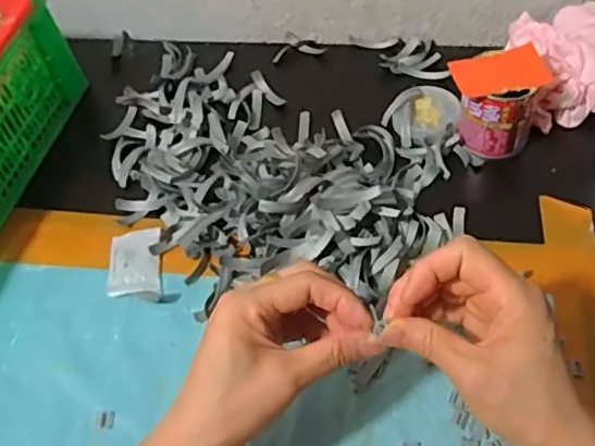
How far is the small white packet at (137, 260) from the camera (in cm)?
49.8
